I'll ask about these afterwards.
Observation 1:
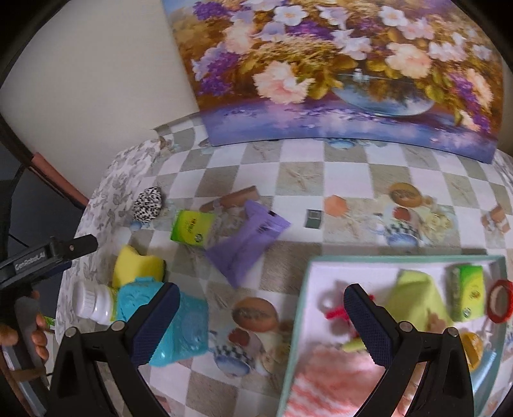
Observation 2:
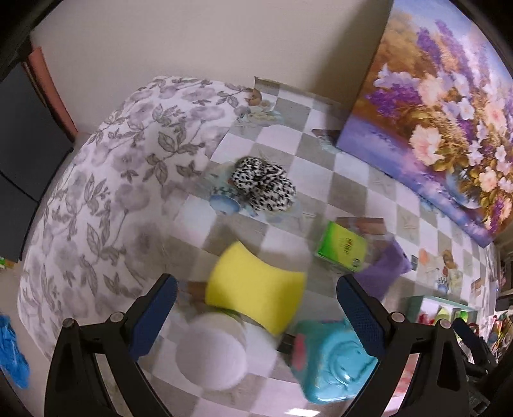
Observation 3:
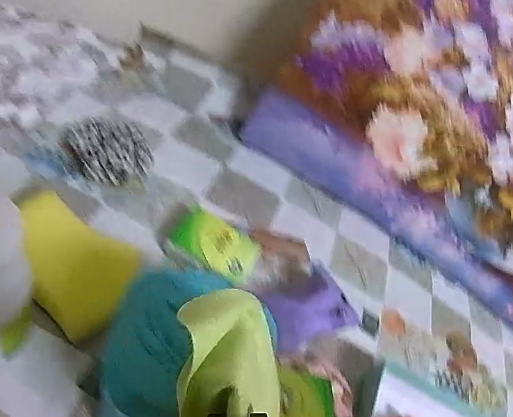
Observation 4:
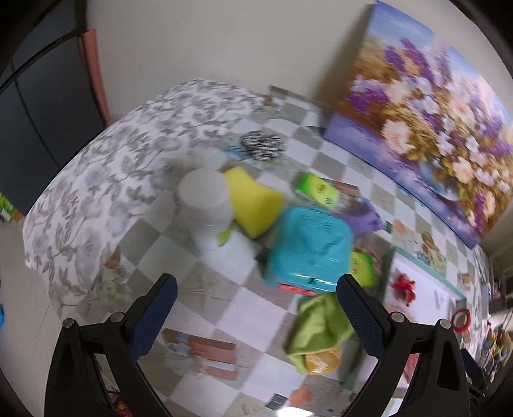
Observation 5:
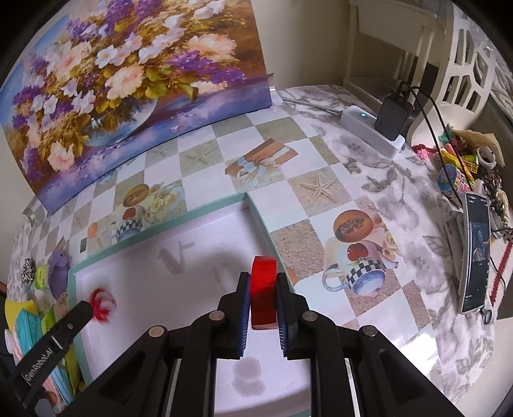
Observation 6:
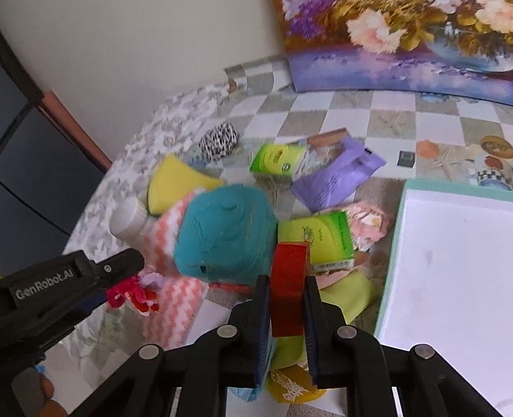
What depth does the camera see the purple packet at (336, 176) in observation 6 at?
25.4 cm
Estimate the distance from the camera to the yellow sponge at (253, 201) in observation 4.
26.8 cm
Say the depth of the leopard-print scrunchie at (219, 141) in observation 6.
36.2 cm
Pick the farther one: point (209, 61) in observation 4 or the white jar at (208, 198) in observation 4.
point (209, 61) in observation 4
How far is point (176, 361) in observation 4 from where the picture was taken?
18.1 cm
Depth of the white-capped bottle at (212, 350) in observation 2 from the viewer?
10.9 cm
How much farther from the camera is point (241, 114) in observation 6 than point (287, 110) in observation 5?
14.0 cm
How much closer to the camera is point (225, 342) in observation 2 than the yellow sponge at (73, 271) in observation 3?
14.2 cm
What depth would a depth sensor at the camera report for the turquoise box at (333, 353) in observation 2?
12.5 cm
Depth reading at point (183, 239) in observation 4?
26.0 cm
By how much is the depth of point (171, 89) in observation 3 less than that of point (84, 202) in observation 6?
76.6 cm
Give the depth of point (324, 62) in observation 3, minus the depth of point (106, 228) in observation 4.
19.0 cm
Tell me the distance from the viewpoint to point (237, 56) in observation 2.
31.2 cm
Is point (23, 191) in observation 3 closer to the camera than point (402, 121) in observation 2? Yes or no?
no
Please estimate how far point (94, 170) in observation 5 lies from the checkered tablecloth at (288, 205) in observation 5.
38.6 cm
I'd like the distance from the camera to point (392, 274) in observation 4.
26.3 cm
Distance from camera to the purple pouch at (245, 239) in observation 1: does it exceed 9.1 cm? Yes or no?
yes
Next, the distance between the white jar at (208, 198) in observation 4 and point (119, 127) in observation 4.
41.7 cm
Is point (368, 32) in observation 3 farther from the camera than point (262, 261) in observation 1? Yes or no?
yes
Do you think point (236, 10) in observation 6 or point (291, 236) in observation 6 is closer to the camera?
point (291, 236) in observation 6
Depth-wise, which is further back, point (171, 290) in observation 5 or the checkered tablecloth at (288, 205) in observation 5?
the checkered tablecloth at (288, 205) in observation 5
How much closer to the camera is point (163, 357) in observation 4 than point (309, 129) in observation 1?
10.2 cm
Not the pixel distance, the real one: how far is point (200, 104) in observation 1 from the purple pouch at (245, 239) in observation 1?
25.9 cm
